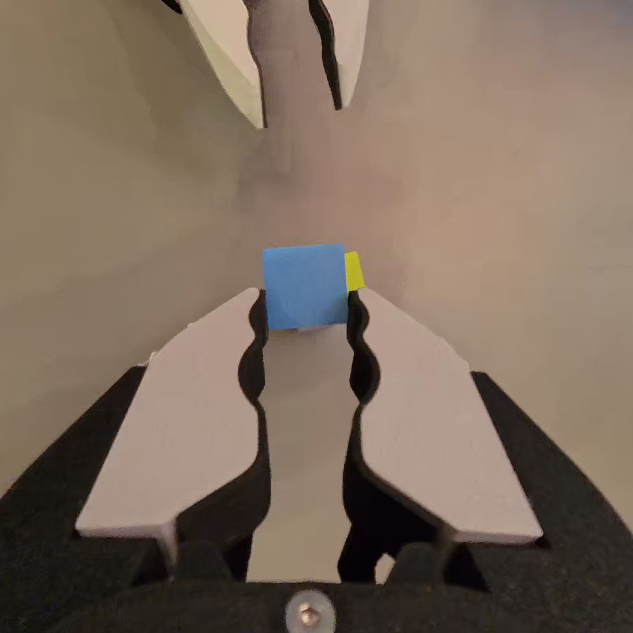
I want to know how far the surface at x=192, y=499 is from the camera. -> 65 mm.
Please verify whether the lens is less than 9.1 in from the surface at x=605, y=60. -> no
